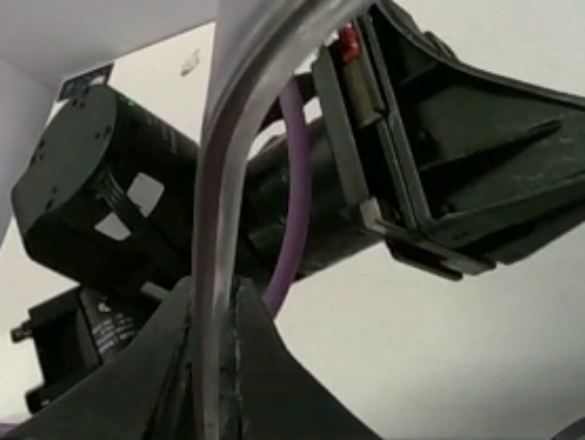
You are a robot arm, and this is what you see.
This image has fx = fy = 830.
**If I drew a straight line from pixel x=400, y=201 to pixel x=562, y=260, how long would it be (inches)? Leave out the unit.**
9.7

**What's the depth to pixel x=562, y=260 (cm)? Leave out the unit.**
49.2

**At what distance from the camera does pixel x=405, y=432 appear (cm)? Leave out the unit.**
50.8

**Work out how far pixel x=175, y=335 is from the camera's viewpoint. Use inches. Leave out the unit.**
4.4

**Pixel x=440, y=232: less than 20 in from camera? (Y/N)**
Y

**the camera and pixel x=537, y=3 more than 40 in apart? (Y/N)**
N

